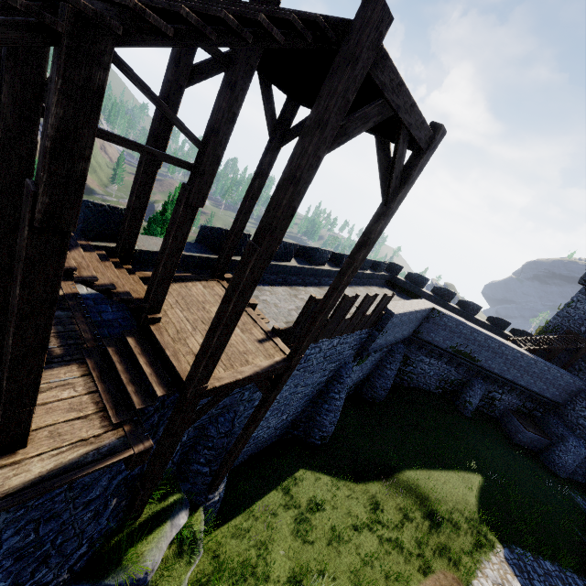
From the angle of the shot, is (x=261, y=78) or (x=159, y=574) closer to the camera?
(x=261, y=78)

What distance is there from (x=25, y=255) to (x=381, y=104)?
4.55 m

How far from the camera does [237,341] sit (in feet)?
24.0

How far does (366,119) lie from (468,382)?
26.8 meters

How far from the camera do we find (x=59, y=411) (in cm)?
465

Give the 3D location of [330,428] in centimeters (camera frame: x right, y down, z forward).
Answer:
(217, 771, 1672)

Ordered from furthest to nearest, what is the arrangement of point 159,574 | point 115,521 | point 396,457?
point 396,457
point 159,574
point 115,521

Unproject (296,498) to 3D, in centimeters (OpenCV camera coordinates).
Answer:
(15, 939, 1339)

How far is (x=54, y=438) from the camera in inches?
170

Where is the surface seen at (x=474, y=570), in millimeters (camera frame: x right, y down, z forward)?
(7841, 11989, 12641)

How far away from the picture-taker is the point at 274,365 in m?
7.08

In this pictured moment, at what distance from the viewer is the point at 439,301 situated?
25.6 m

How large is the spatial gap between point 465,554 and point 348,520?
5.51 metres

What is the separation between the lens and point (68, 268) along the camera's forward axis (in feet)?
15.0

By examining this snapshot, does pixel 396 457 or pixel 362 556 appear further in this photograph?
pixel 396 457

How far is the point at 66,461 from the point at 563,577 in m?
22.5

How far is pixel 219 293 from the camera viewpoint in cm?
887

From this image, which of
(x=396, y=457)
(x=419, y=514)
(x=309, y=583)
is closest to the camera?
(x=309, y=583)

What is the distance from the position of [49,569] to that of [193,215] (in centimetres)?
693

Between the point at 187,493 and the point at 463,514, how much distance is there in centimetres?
1441

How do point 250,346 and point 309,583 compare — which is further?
point 309,583

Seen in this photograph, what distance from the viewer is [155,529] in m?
7.10

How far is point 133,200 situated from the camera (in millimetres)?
6371
